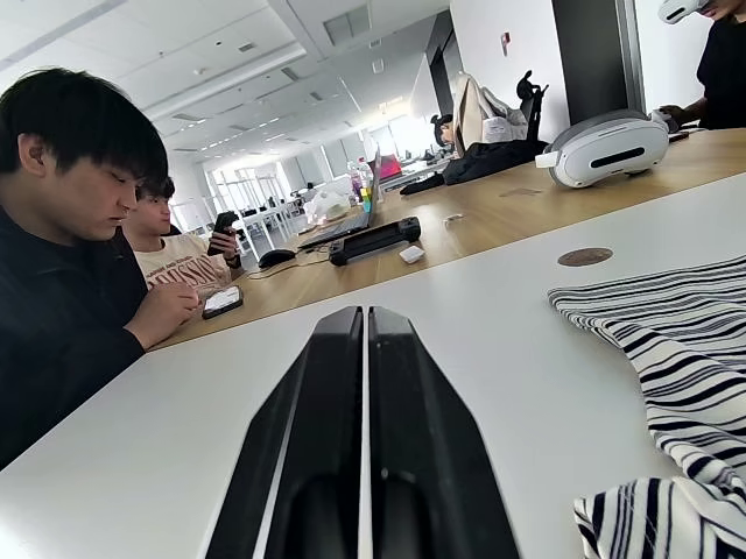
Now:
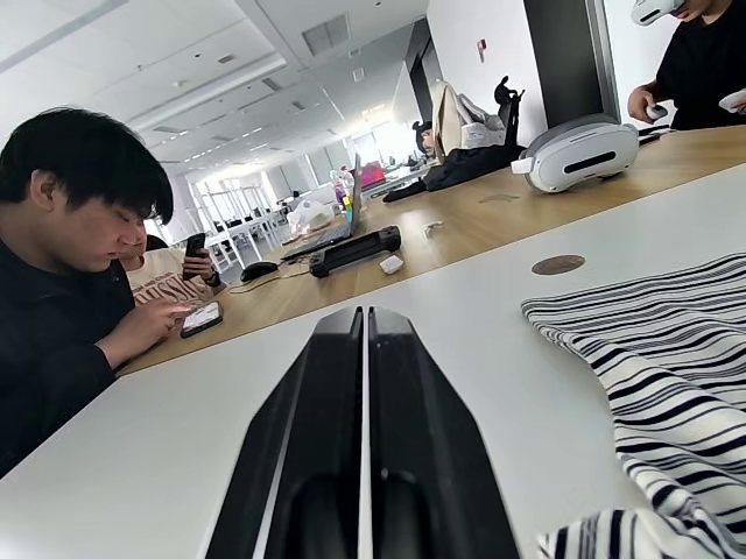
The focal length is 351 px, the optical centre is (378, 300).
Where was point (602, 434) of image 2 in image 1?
[632, 417]
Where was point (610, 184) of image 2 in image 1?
[636, 181]
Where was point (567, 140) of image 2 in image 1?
[595, 134]
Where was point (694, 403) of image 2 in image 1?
[729, 384]
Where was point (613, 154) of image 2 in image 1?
[642, 150]
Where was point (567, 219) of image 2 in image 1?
[592, 213]
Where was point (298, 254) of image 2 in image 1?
[316, 243]
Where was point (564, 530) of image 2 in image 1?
[602, 495]
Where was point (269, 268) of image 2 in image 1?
[287, 256]
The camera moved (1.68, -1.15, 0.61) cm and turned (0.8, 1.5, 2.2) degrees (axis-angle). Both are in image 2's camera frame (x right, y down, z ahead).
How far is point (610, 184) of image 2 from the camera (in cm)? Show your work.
Match in image 1: (636, 181)
Lens distortion: small
Corrected for the turn = (636, 181) rotated by (-0.8, -1.5, -2.2) degrees = (616, 179)
Parallax in x = 616 - 610 = 6 px, too small to triangulate
Depth: about 58.5 cm
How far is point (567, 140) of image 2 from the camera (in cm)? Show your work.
Match in image 1: (595, 134)
Lens distortion: small
Corrected for the turn = (595, 134) rotated by (-0.8, -1.5, -2.2) degrees = (575, 135)
Parallax in x = 575 - 567 = 8 px, too small to triangulate
Depth: about 60.9 cm
